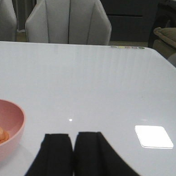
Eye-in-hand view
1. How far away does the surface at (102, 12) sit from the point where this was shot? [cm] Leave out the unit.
123.5
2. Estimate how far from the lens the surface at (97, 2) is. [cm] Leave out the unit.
126.3
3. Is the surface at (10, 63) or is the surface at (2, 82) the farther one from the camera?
surface at (10, 63)
